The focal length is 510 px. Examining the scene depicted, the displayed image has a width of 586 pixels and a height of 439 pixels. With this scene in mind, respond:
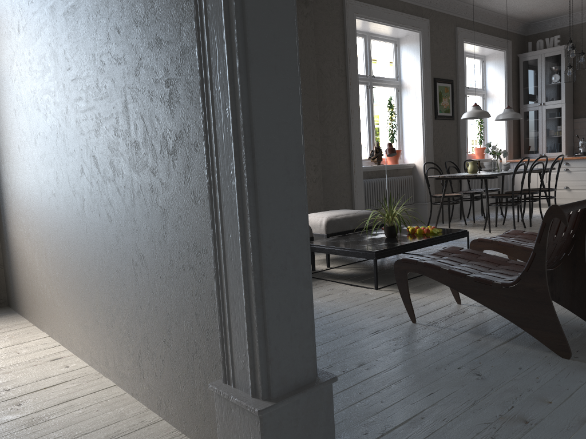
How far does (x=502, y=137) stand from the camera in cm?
917

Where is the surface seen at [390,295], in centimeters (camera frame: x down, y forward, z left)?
(54, 361, -54)

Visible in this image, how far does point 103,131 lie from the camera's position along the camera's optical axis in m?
2.09

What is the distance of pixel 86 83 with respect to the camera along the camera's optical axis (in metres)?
2.18

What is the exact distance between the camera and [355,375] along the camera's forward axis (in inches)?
89.9

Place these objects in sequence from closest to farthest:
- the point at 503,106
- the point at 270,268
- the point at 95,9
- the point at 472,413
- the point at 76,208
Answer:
the point at 270,268 → the point at 472,413 → the point at 95,9 → the point at 76,208 → the point at 503,106

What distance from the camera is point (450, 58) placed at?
25.7 ft

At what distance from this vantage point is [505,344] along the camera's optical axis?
2.57 m

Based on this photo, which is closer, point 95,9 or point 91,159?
point 95,9

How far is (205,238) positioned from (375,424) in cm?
93

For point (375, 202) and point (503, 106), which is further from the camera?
point (503, 106)

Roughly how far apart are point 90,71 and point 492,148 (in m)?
5.66

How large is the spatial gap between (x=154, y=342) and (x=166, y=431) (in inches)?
12.9

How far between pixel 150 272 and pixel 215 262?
1.74 ft

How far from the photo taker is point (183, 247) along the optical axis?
66.6 inches

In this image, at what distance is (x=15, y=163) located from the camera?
10.6ft

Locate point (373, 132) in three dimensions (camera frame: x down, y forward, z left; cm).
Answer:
(-124, 726, -85)

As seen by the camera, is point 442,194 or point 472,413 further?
point 442,194

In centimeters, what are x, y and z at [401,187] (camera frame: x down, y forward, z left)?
(-47, 750, -128)

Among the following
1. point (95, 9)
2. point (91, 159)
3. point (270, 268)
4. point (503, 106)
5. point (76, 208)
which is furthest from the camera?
point (503, 106)

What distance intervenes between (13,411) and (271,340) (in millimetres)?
1423

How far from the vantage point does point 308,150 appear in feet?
18.6

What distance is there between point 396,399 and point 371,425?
23 centimetres
